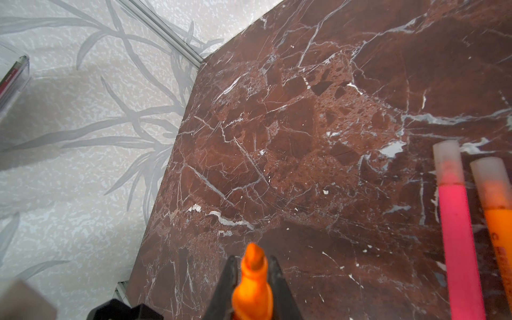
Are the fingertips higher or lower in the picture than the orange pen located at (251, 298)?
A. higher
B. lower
A.

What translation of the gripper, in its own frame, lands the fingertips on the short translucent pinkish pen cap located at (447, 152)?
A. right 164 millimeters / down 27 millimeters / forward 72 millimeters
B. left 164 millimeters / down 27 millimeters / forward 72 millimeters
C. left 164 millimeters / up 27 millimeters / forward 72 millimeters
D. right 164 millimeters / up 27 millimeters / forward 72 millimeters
D.

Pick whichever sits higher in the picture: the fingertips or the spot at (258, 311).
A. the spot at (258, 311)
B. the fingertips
B.

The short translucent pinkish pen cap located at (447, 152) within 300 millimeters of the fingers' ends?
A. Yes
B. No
A.

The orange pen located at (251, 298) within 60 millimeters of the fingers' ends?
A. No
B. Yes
B.

